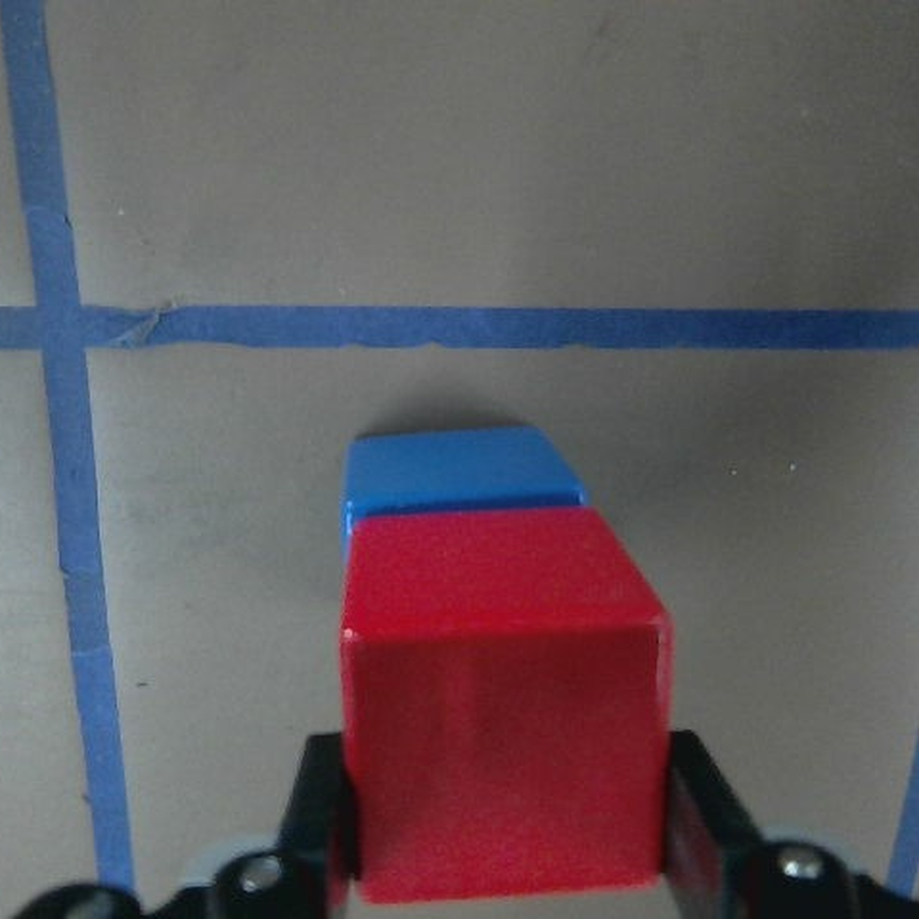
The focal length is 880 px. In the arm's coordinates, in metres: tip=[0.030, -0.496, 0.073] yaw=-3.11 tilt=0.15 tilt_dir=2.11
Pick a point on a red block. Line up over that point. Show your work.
Red block: pixel (498, 728)
Going straight down, the gripper lands at: (502, 786)
Error right in the picture ≈ -0.003 m
Error up in the picture ≈ 0.025 m
Picture right, in the arm's axes = (cos(yaw), sin(yaw)) = (cos(-3.11), sin(-3.11)) = (-1.000, -0.032)
Picture up, in the arm's axes = (-sin(yaw), cos(yaw)) = (0.032, -1.000)
Move = error right × picture right + error up × picture up = -0.003 × (-1.000, -0.032) + 0.025 × (0.032, -1.000) = (0.004, -0.025) m
Target = tip + move = (0.030, -0.496) + (0.004, -0.025) = (0.034, -0.521) m
Distance to move = √(0.004² + (-0.025)²) = 0.025 m
Lined up to begin with (within 0.02 m)? 0.025 ≥ 0.02, so no
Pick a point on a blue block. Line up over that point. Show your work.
Blue block: pixel (460, 475)
Going straight down, the gripper lands at: (502, 786)
Error right in the picture ≈ -0.002 m
Error up in the picture ≈ 0.048 m
Picture right, in the arm's axes = (cos(yaw), sin(yaw)) = (cos(-3.11), sin(-3.11)) = (-1.000, -0.032)
Picture up, in the arm's axes = (-sin(yaw), cos(yaw)) = (0.032, -1.000)
Move = error right × picture right + error up × picture up = -0.002 × (-1.000, -0.032) + 0.048 × (0.032, -1.000) = (0.004, -0.048) m
Target = tip + move = (0.030, -0.496) + (0.004, -0.048) = (0.034, -0.544) m
Distance to move = √(0.004² + (-0.048)²) = 0.048 m
Lined up to begin with (within 0.02 m)? 0.048 ≥ 0.02, so no
